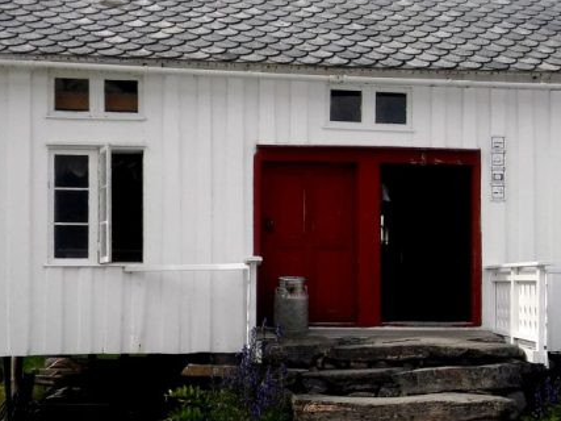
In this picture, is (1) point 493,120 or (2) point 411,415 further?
(1) point 493,120

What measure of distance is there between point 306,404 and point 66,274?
9.69 ft

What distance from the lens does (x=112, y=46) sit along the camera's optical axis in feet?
29.1

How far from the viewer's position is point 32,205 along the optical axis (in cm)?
883

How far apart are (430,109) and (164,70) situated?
276cm

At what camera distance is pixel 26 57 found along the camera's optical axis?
8.71 meters

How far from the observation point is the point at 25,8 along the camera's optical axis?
382 inches

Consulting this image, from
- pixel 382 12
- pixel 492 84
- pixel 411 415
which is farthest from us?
pixel 382 12

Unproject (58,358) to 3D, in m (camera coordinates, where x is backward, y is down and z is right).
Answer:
(-13.49, 2.27, -3.38)

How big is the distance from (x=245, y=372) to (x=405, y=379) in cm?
154

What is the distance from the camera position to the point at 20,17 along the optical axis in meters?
9.41

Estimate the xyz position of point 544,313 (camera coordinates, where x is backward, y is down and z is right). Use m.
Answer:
(-7.49, 0.91, 2.35)

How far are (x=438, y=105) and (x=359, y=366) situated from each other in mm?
2961

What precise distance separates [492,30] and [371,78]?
1921 millimetres

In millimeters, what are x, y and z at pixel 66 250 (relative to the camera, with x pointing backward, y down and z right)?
(-8894, 410, -2127)

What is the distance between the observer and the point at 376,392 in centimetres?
772

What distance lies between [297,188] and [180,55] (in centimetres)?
183

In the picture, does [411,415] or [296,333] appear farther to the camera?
[296,333]

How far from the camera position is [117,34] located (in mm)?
9175

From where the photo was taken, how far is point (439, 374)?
7694 millimetres

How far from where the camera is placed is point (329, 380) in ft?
25.5

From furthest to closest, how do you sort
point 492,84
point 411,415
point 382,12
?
point 382,12 > point 492,84 > point 411,415
